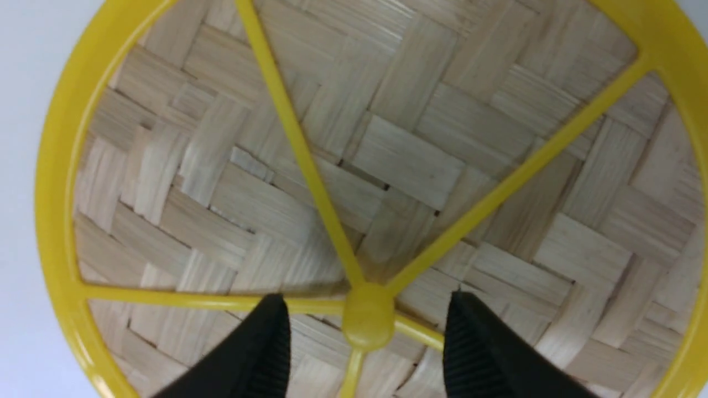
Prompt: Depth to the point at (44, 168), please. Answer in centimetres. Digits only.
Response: 15.9

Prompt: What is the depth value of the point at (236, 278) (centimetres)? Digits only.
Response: 15.1

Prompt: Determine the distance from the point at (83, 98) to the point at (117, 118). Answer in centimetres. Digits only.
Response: 1.3

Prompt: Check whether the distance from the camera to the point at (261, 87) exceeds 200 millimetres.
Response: No.

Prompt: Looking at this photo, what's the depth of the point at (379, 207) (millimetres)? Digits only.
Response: 137

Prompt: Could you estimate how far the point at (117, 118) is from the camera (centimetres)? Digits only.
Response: 14.9

